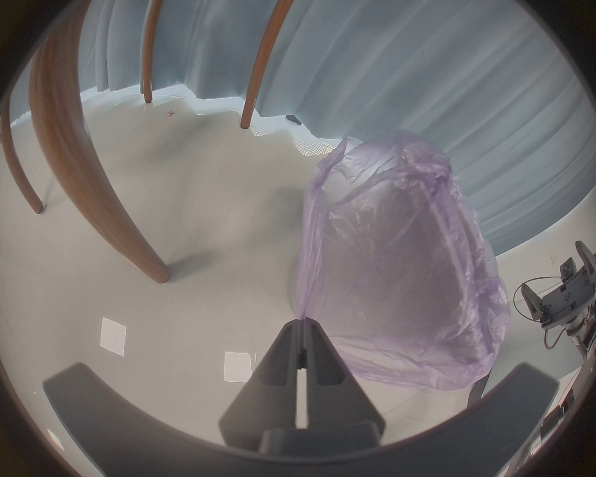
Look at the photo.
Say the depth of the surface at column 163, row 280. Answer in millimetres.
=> About 184mm from the camera.
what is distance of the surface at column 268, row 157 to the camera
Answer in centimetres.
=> 39cm.
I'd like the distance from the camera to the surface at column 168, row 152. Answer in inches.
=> The surface at column 168, row 152 sits about 11in away.
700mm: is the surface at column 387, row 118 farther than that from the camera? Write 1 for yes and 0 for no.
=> 0
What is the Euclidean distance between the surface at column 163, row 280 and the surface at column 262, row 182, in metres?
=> Just about 0.27m.
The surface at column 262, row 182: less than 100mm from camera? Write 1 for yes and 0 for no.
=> 0
